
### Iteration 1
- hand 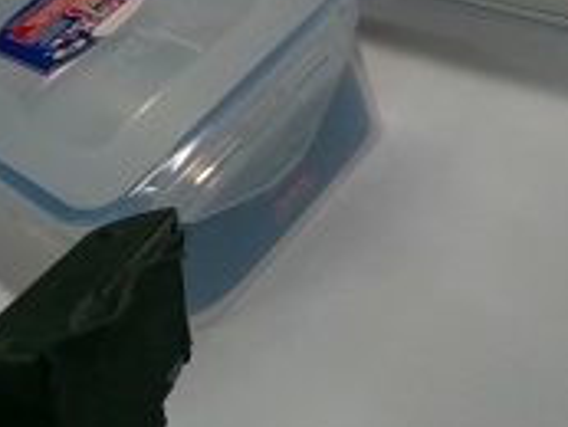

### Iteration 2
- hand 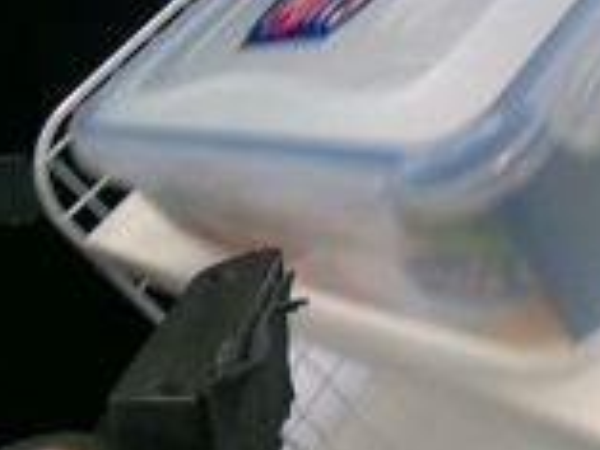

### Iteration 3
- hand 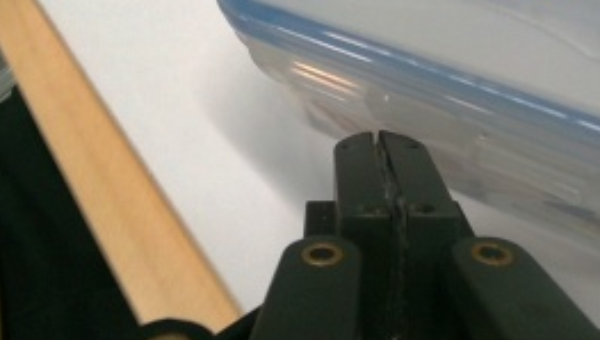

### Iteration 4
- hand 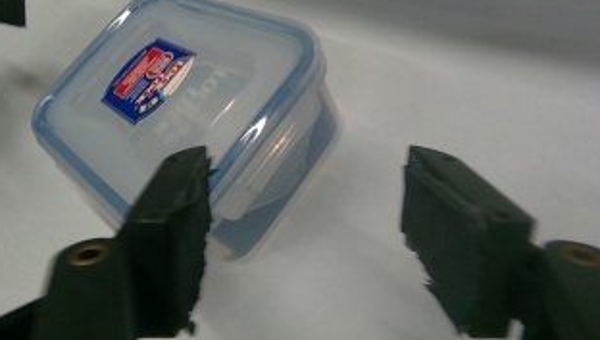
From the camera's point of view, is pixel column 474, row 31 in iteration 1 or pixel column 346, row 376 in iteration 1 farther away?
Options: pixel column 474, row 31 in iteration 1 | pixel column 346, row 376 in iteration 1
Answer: pixel column 474, row 31 in iteration 1
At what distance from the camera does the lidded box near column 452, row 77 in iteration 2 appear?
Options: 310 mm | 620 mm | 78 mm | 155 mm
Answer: 155 mm
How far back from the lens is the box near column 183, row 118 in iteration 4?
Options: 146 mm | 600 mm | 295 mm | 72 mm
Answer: 146 mm
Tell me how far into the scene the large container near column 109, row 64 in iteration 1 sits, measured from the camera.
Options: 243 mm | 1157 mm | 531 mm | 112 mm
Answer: 243 mm
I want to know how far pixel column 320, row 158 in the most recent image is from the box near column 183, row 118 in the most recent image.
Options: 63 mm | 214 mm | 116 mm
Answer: 63 mm
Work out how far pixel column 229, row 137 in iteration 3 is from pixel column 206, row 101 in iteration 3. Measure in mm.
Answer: 20 mm
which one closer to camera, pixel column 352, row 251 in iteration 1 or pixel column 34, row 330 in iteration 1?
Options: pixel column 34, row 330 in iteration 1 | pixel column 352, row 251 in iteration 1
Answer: pixel column 34, row 330 in iteration 1
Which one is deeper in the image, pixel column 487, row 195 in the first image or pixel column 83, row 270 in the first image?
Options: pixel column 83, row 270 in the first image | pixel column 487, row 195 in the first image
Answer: pixel column 487, row 195 in the first image
